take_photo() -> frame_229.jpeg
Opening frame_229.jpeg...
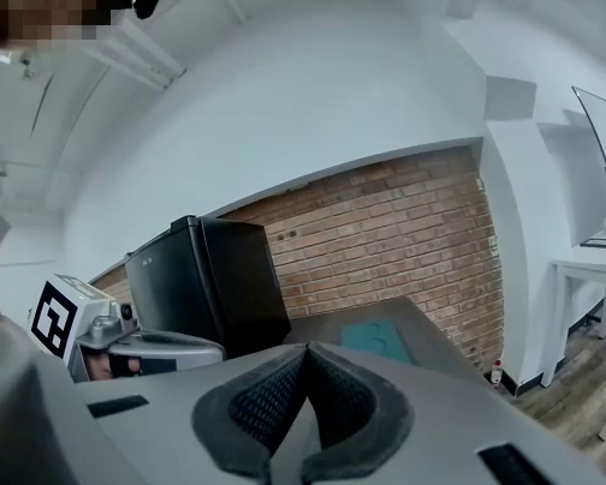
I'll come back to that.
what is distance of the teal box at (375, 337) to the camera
About 41.6 centimeters from the camera.
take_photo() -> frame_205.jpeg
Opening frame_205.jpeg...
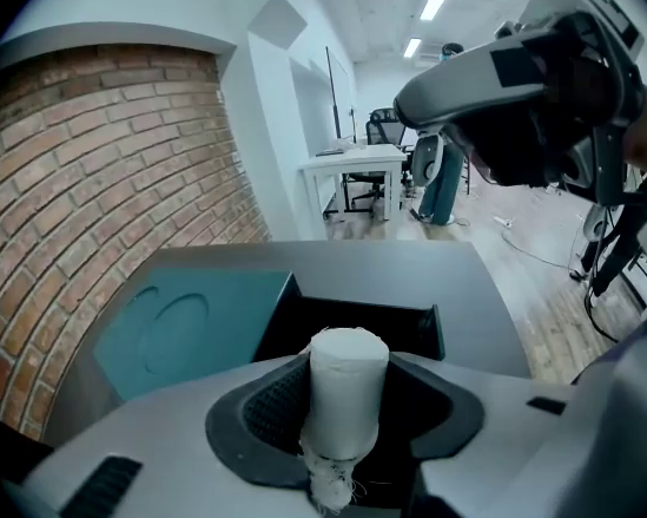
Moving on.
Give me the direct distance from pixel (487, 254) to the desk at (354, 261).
Roughly 165.9 centimeters in a straight line.
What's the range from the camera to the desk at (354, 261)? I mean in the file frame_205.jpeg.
25.3 centimeters.
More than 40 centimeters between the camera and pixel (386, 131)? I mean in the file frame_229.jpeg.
Yes
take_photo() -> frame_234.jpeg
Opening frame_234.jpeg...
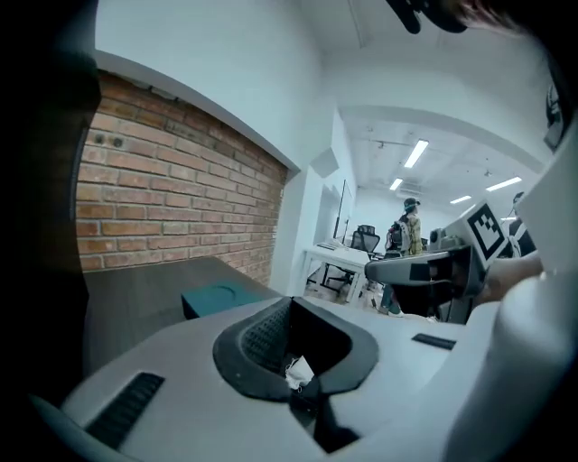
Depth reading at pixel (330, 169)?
It's 123.6 centimeters away.
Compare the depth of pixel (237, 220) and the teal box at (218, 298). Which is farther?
Pixel (237, 220), it's more distant.
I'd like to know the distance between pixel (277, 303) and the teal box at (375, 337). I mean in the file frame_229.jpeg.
It comes to 39.5 centimeters.
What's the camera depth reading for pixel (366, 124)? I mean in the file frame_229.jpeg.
It's roughly 73.1 centimeters from the lens.
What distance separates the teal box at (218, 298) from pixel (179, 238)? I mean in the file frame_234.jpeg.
Just about 41.2 centimeters.
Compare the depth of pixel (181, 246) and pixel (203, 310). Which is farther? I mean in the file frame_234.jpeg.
Pixel (181, 246), I'd say.
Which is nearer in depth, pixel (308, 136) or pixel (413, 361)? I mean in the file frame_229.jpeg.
Pixel (413, 361) is closest.
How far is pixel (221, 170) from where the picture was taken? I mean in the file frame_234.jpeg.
62.2 centimeters or so.
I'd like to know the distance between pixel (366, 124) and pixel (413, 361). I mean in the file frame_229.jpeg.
Roughly 92.4 centimeters in a straight line.
